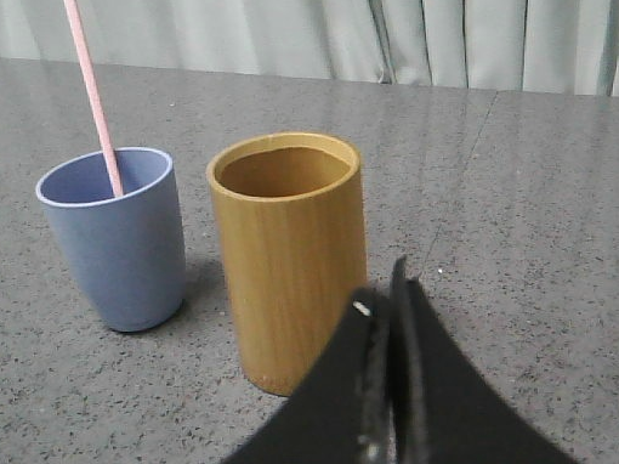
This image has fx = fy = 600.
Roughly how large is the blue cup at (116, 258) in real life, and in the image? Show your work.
Actual size: about 11.8 cm
Opposite edges: (100, 152), (128, 331)
Apparent size = sqrt((128 - 100)^2 + (331 - 152)^2) = 181 px
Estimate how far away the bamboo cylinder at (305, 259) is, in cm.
32.1
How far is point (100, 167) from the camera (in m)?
0.400
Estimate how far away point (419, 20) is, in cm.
78.1
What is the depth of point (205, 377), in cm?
35.8
